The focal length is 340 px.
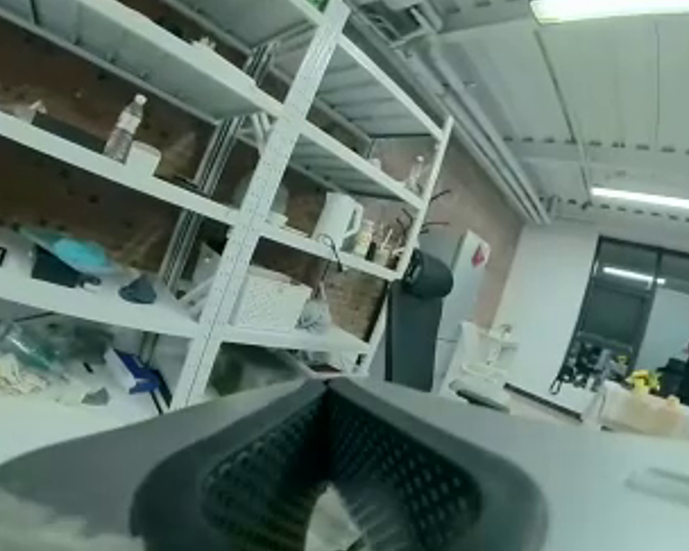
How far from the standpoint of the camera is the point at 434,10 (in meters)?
1.844

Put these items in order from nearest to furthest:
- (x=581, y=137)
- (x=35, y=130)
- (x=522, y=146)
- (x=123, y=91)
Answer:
(x=35, y=130) < (x=123, y=91) < (x=581, y=137) < (x=522, y=146)

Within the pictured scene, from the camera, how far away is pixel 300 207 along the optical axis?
6.623 feet

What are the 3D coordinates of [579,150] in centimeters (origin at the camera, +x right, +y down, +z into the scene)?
(229.6, -110.3, 283.0)

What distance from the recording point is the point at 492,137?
2662 millimetres

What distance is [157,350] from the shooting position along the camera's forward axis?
153.7 centimetres

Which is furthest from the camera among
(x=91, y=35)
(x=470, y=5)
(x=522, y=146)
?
(x=522, y=146)

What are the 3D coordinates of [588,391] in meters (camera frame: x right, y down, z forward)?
(3.150, 1.611, 4.028)

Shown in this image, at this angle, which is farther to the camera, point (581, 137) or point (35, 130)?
point (581, 137)

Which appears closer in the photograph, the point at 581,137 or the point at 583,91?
the point at 583,91

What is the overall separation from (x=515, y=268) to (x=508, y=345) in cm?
133.4

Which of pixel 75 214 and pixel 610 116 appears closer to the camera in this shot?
pixel 75 214

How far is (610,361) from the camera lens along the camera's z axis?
3.983m

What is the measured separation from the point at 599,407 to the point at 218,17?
3.049 meters

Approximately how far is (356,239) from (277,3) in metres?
1.116

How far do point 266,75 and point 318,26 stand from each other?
0.588 m

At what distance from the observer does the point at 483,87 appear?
102.05 inches

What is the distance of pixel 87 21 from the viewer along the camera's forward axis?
2.374ft

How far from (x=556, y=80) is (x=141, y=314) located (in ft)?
9.955

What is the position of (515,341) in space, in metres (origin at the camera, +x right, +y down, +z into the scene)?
(2.061, 0.842, 4.024)

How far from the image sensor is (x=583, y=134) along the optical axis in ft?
8.949

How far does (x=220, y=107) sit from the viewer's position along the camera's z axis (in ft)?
4.050

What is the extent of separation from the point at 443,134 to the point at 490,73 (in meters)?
1.233
